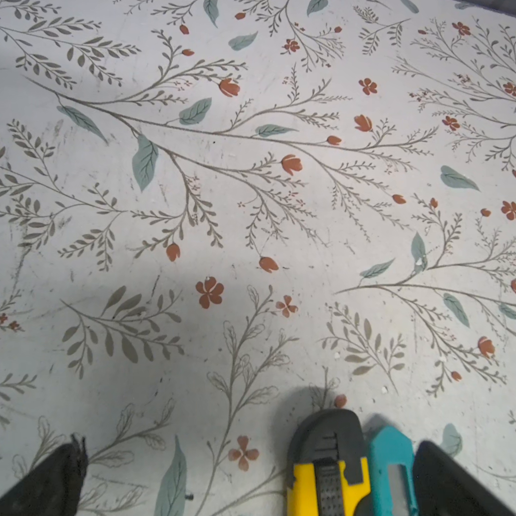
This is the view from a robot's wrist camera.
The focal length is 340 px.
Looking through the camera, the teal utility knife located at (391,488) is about 17 cm away.
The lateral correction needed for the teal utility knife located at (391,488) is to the right.
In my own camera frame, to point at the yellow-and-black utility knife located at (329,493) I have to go down.
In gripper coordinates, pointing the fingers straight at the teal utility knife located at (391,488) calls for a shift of 8 cm to the right and 8 cm down.
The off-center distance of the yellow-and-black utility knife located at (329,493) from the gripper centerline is 4 cm to the right.
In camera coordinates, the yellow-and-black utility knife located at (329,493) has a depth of 15 cm.
